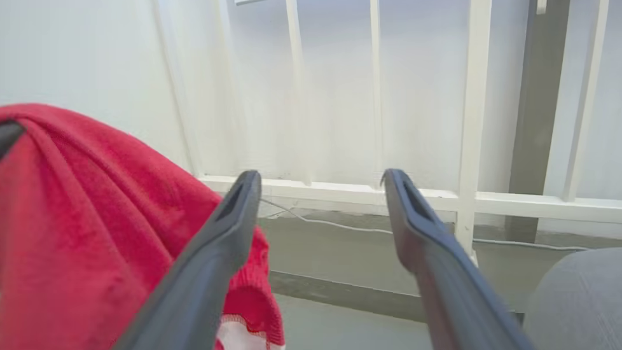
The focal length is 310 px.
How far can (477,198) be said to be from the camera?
2.316ft

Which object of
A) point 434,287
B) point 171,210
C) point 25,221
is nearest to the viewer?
point 434,287

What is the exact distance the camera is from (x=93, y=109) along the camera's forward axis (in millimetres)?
823

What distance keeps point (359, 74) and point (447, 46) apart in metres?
0.255

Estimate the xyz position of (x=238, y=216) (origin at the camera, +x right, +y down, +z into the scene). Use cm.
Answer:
(-2.0, 1.1, 8.8)

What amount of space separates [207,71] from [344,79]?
16.69 inches

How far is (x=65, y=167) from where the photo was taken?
4.72 inches

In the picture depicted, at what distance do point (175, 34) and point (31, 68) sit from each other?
1.178 ft

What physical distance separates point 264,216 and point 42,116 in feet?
3.286

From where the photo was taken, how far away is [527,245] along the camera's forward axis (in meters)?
0.815

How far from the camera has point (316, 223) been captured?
3.393 feet

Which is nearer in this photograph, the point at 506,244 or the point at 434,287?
the point at 434,287

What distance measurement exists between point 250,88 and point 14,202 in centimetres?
101.0

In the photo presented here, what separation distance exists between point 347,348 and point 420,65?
29.18 inches

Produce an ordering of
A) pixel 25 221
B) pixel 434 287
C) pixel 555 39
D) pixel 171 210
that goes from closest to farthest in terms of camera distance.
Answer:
pixel 434 287 → pixel 25 221 → pixel 171 210 → pixel 555 39

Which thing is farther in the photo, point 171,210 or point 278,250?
point 278,250

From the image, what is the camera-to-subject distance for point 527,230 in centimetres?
85.7

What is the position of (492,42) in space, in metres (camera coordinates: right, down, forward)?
(0.473, -0.342, 0.779)

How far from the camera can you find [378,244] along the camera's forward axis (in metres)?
0.895

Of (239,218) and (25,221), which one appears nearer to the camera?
(239,218)

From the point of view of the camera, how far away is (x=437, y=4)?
78.9 cm

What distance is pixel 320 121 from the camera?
1.038 meters

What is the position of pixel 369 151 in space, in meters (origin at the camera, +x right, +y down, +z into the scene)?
(0.189, -0.076, 1.005)
